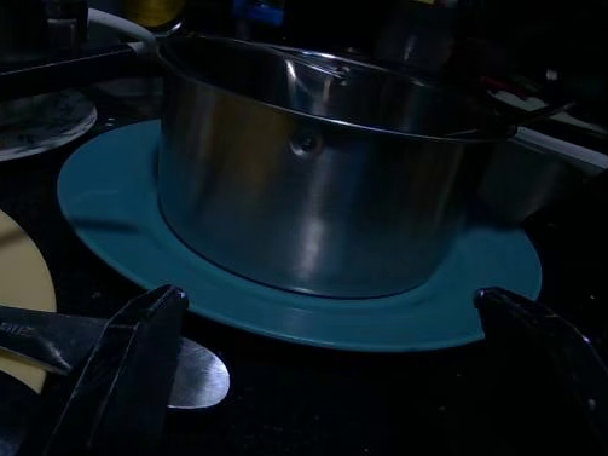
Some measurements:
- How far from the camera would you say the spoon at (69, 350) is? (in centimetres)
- 12.4 centimetres or so.
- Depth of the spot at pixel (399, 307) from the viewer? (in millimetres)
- It's roughly 185 millimetres from the lens.
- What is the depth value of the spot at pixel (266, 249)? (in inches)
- Approximately 7.1 inches.
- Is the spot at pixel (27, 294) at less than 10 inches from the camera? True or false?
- True
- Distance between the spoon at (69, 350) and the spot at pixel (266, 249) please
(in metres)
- I'd say 0.077 metres.
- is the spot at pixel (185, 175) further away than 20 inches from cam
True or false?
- False
